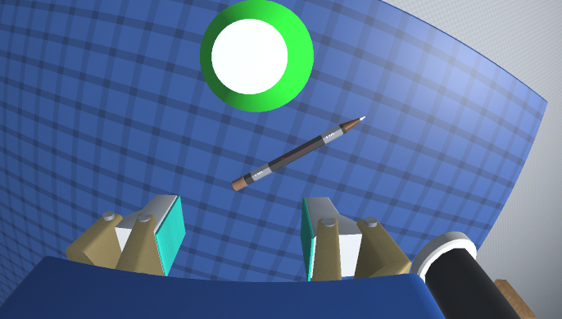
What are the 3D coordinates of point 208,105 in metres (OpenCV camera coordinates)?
(-0.065, -0.049, 0.259)

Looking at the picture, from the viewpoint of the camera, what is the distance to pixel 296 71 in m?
0.141

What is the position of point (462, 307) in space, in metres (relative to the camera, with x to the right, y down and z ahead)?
(0.181, 0.149, 0.232)

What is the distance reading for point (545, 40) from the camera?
1066 mm

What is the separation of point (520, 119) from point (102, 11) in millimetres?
468

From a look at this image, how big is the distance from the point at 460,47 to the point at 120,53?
1.087 feet

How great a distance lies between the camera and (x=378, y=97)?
259mm

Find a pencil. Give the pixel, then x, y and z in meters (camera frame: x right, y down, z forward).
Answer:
(294,154), at (0.012, -0.004, 0.267)

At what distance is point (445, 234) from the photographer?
31.5cm

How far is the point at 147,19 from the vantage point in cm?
22.8

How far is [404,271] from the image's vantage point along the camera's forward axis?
7.5cm

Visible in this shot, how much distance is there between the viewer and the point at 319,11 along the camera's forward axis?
9.13 inches

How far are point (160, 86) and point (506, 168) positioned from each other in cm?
39.8

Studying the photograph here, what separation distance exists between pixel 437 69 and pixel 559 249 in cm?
269.0

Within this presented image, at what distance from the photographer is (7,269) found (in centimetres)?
34.3

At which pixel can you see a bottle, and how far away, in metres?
[256, 56], 0.110 metres
